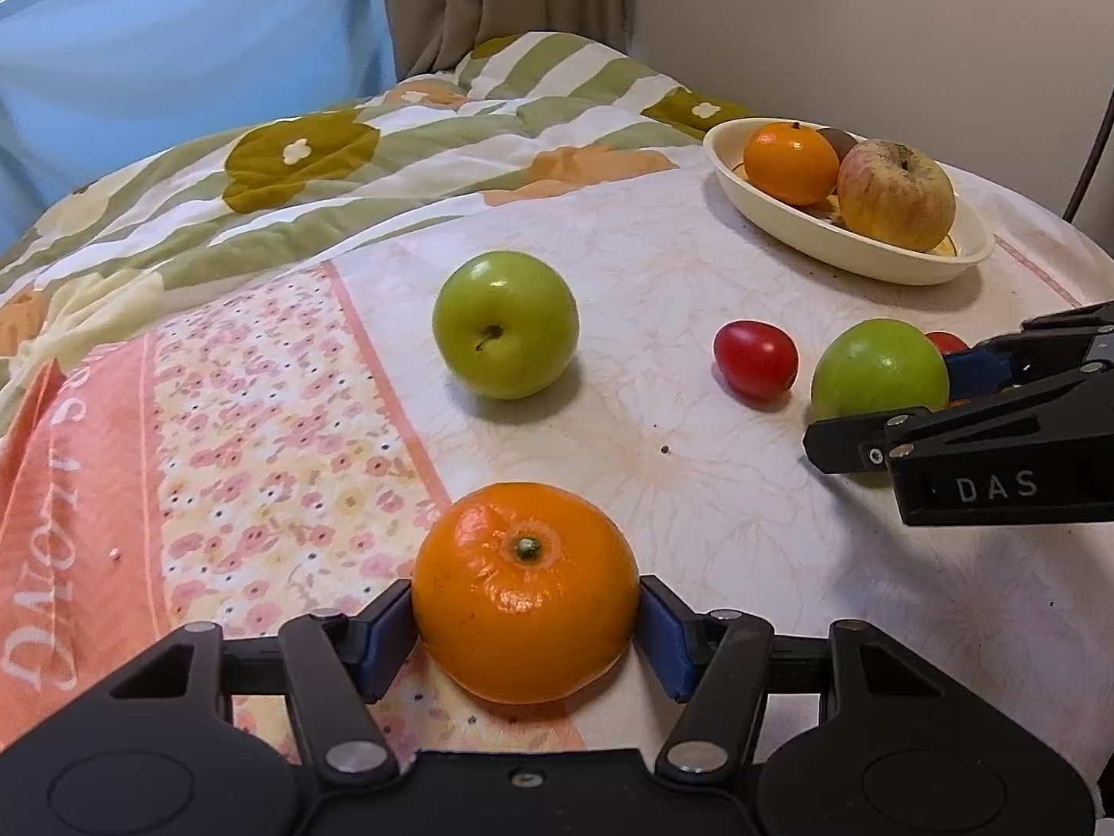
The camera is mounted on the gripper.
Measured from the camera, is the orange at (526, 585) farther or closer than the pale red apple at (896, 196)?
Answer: Closer.
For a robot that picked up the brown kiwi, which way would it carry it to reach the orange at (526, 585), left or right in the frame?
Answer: Left.
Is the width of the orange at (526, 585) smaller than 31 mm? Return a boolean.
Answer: False
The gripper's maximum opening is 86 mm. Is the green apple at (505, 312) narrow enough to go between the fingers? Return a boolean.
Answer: True
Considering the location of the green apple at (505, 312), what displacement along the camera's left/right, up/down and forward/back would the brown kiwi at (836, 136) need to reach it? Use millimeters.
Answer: Left: 225 mm / down: 178 mm / back: 129 mm.
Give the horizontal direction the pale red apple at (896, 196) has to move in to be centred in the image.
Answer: Left.
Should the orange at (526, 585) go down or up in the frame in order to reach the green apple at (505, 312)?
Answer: Up.
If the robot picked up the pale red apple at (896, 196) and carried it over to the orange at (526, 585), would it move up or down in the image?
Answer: Down.
